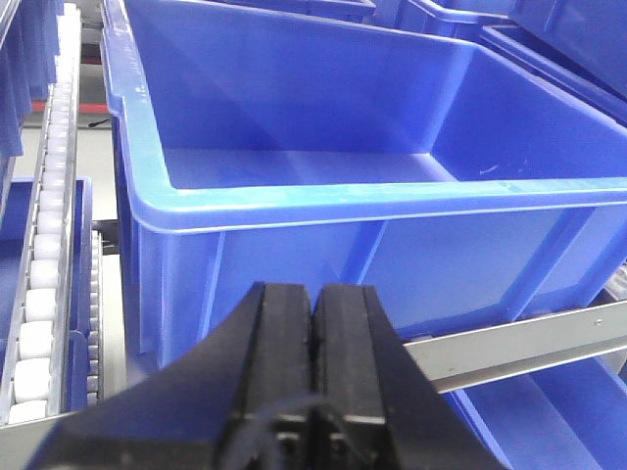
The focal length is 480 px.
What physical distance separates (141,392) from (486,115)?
63.6 centimetres

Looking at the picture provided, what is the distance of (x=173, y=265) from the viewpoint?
0.844ft

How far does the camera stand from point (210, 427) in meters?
0.061

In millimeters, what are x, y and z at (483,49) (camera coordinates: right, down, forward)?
(235, -214, 631)

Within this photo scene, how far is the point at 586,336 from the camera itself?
0.534 m

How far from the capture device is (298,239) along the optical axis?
0.270 metres

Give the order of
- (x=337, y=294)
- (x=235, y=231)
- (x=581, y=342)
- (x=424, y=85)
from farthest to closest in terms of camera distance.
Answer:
(x=424, y=85), (x=581, y=342), (x=235, y=231), (x=337, y=294)

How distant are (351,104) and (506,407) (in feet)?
2.346

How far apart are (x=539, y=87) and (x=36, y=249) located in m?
0.558

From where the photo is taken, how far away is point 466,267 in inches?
14.68

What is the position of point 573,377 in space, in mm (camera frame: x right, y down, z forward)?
(525, 318, 940)

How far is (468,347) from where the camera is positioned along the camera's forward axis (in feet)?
1.488

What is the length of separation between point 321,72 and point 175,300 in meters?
0.382

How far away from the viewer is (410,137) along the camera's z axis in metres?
0.681

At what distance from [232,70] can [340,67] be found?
0.436 ft

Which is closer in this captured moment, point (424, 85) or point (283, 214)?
point (283, 214)

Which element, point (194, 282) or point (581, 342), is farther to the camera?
point (581, 342)

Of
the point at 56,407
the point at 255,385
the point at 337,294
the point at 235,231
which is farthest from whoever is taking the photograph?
the point at 56,407

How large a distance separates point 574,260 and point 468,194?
0.620ft

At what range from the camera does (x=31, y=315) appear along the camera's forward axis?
38.1 centimetres

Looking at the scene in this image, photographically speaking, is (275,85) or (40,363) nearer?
(40,363)

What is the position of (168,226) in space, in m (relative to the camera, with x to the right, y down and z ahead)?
(-0.062, 0.006, 0.225)

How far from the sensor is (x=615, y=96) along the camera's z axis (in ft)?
1.830
